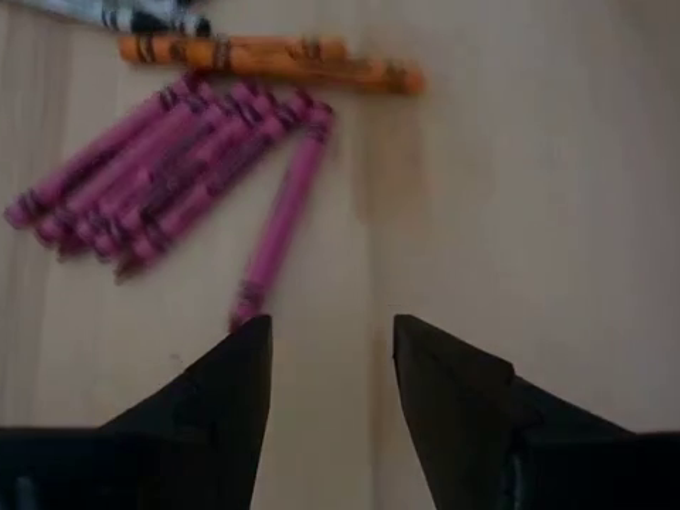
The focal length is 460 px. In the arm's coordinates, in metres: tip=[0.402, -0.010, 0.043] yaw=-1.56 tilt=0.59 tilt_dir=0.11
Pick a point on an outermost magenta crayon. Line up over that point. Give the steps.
Outermost magenta crayon: at (165, 231)
Going straight down, the gripper lands at: (339, 348)
Offset right in the image ≈ -0.060 m
Offset up in the image ≈ 0.040 m
Image right, in the arm's axes = (cos(yaw), sin(yaw)) = (cos(-1.56), sin(-1.56)) = (0.011, -1.000)
Image up, in the arm's axes = (-sin(yaw), cos(yaw)) = (1.000, 0.011)
Move = offset right × image right + offset up × image up = -0.060 × (0.011, -1.000) + 0.040 × (1.000, 0.011) = (0.039, 0.060) m
Target = tip + move = (0.402, -0.010) + (0.039, 0.060) = (0.441, 0.050) m
Distance to move = √(0.039² + 0.060²) = 0.072 m
Already lined up (within 0.02 m)? 0.072 ≥ 0.02, so no
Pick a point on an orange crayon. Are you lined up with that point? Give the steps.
Orange crayon: at (206, 54)
Going straight down, the gripper lands at: (339, 348)
Offset right in the image ≈ -0.045 m
Offset up in the image ≈ 0.101 m
Image right, in the arm's axes = (cos(yaw), sin(yaw)) = (cos(-1.56), sin(-1.56)) = (0.011, -1.000)
Image up, in the arm's axes = (-sin(yaw), cos(yaw)) = (1.000, 0.011)
Move = offset right × image right + offset up × image up = -0.045 × (0.011, -1.000) + 0.101 × (1.000, 0.011) = (0.101, 0.046) m
Target = tip + move = (0.402, -0.010) + (0.101, 0.046) = (0.503, 0.036) m
Distance to move = √(0.101² + 0.046²) = 0.111 m
Lined up (within 0.02 m)? 0.111 ≥ 0.02, so no
